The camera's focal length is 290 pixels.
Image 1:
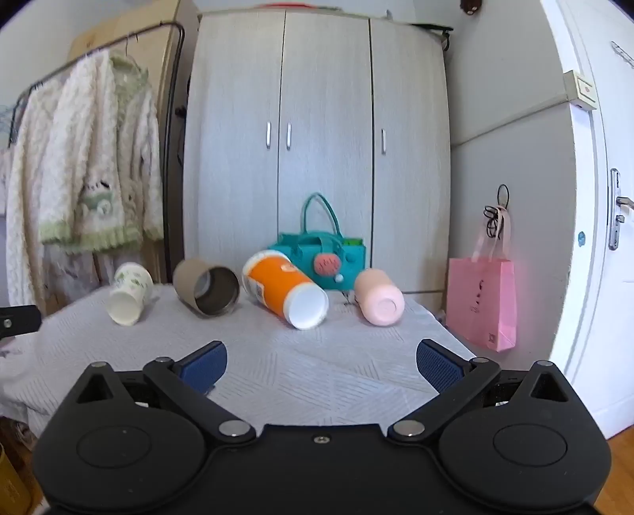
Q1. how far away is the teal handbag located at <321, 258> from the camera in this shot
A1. 860 mm

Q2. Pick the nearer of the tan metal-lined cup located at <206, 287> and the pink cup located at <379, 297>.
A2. The pink cup

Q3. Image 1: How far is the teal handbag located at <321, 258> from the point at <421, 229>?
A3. 498 mm

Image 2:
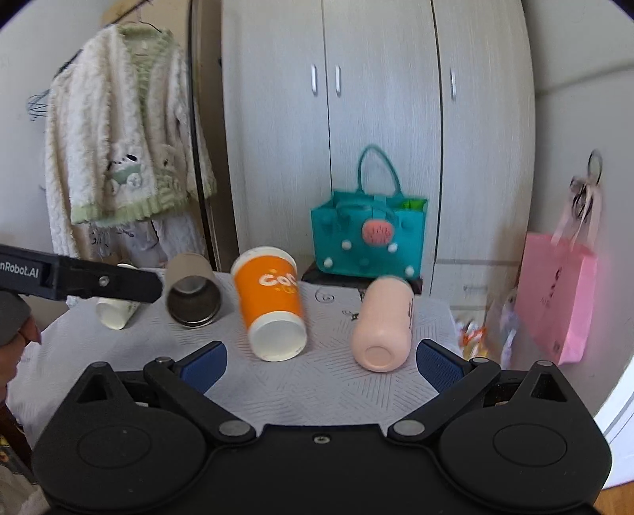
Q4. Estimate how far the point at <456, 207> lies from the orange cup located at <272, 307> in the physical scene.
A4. 799 mm

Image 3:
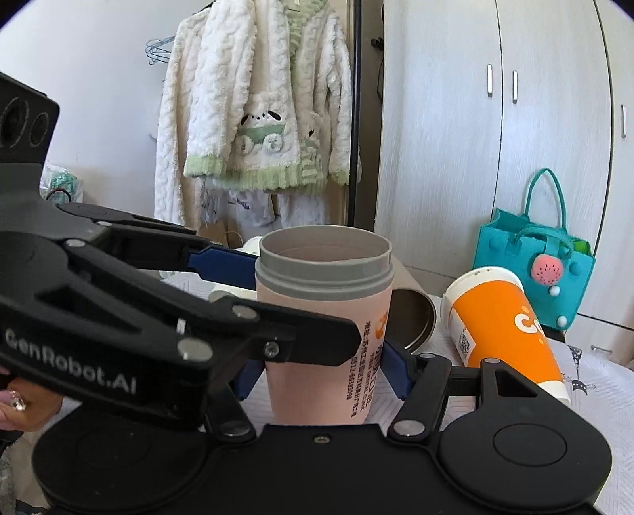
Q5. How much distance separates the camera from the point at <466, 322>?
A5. 213 mm

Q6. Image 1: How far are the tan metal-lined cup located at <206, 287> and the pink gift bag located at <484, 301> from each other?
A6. 765 mm

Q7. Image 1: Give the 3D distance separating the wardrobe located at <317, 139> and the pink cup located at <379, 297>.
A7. 809 mm

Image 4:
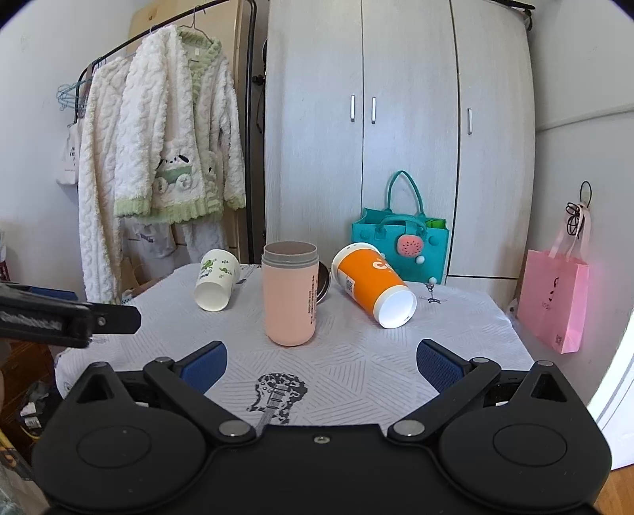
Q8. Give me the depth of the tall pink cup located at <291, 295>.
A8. 307 mm

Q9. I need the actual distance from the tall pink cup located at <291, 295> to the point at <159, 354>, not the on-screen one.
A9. 175 mm

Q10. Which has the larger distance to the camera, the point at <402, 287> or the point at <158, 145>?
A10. The point at <158, 145>

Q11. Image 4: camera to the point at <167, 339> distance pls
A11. 332 mm

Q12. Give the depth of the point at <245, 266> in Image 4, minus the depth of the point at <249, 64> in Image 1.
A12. -299 mm

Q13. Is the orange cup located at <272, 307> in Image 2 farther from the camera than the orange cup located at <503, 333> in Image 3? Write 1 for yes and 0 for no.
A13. 1

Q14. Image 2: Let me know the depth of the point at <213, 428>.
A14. 55 mm

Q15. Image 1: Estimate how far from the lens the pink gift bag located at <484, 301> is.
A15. 796 mm

